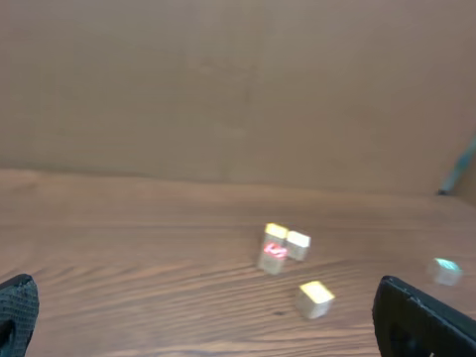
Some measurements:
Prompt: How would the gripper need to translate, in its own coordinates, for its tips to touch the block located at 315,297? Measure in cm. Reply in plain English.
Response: The end effector reaches the block located at 315,297 with its fingertips after moving 14.0 cm right, 23.0 cm down and 21.8 cm forward.

